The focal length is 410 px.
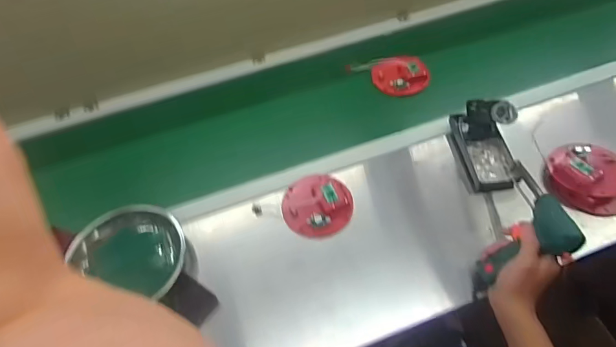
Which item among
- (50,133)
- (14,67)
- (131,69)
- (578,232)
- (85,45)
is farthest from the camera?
(131,69)

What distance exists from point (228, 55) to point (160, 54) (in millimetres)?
206

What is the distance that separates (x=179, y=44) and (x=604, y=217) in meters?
1.081

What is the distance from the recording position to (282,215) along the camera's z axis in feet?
2.314

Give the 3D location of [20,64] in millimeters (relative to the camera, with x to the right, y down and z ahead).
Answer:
(-630, -239, 902)

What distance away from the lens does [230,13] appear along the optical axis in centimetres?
121.5

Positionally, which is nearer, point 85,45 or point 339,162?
point 339,162

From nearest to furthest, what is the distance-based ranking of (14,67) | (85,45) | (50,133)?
(50,133)
(14,67)
(85,45)

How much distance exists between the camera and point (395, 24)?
3.302 ft

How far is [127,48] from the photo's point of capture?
1087 mm

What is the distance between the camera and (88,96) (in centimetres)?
105.6

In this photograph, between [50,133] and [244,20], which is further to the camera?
[244,20]

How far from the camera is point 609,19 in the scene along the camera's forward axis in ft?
4.431

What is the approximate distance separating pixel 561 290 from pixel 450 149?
2.104 ft

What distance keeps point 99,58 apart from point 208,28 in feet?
1.038

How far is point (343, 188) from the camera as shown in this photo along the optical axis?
2.394ft

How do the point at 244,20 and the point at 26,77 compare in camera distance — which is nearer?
the point at 26,77

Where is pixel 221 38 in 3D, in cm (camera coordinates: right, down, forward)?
(-26.0, -40.6, 124.0)

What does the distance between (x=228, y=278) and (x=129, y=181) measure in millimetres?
364

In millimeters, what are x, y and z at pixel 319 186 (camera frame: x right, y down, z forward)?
(21, 23, 725)

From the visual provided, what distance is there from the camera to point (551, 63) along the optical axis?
157.2 cm

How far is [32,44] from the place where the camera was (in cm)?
91.1

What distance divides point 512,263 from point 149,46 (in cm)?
101.7
